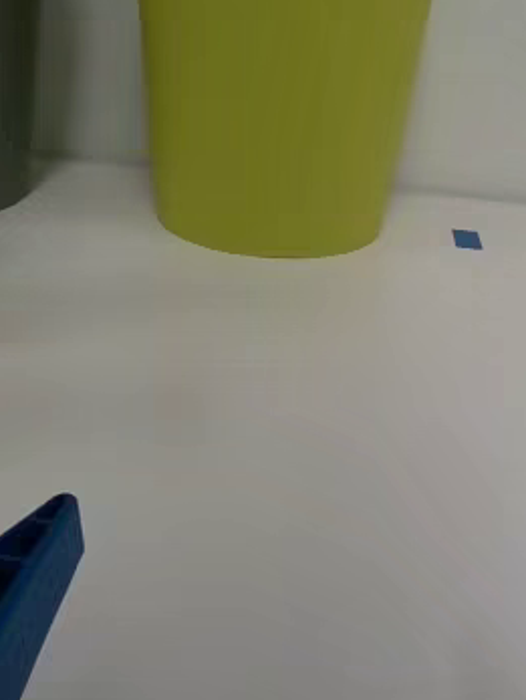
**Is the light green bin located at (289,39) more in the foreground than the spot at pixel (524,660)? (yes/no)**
no

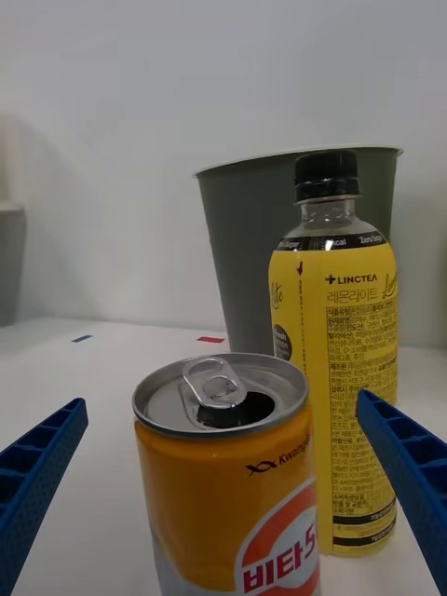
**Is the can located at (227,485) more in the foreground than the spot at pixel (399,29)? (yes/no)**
yes

